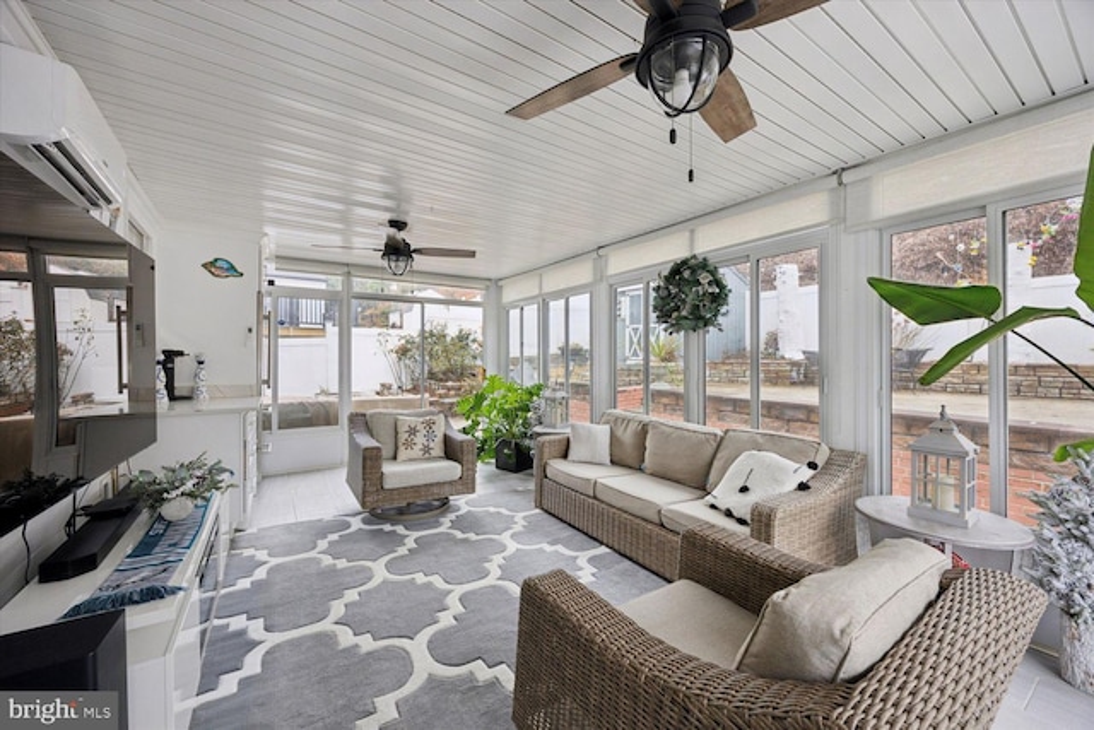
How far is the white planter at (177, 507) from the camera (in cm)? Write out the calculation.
Endpoints: (160, 515), (195, 502)
True span: about 16.8 cm
Span in pixels = sqrt((195 - 160)^2 + (515 - 502)^2) = 37 px
Focal length: about 450 px
Depth = focal length * true span / span in pixels = 450 * 16.8 / 37 = 204.3 cm
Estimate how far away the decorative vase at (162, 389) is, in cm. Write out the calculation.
Endpoints: (160, 360), (163, 411)
True span: about 39.5 cm
Span in pixels = sqrt((163 - 160)^2 + (411 - 360)^2) = 51 px
Depth = focal length * true span / span in pixels = 450 * 39.5 / 51 = 348.5 cm
